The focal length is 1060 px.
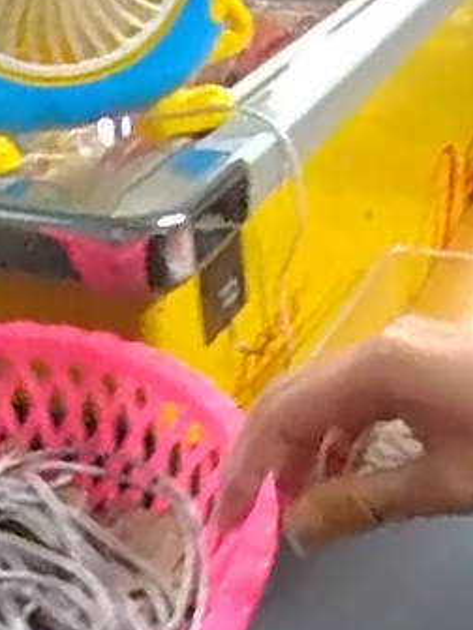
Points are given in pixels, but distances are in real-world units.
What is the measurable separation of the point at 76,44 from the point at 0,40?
4.8 centimetres

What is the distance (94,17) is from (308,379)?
0.433 meters

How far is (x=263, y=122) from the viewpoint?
0.683 meters

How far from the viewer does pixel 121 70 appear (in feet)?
2.312

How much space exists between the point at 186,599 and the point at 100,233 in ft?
0.721

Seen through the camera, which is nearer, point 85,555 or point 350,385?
point 350,385

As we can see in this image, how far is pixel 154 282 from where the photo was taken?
1.944 feet

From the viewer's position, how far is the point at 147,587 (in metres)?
0.449

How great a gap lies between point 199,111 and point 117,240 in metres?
0.191

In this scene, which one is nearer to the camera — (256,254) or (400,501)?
(400,501)

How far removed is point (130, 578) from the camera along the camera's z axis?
45.6 cm

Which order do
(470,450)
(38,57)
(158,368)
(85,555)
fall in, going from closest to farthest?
1. (470,450)
2. (85,555)
3. (158,368)
4. (38,57)

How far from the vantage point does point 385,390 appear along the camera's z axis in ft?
1.056

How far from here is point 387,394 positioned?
1.057 ft

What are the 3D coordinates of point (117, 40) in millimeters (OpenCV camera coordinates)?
(-79, -183, 698)

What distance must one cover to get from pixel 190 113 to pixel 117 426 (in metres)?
0.281

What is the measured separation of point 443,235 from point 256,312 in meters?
0.644

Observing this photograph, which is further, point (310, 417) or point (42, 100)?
point (42, 100)

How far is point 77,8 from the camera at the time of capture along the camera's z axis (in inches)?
26.83

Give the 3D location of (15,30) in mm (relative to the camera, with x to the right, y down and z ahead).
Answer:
(-141, -181, 671)

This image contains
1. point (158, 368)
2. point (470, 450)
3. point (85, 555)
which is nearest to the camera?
point (470, 450)

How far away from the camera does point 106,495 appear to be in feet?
1.726

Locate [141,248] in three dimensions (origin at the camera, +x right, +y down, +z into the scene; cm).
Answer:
(-5.2, -3.7, 57.9)
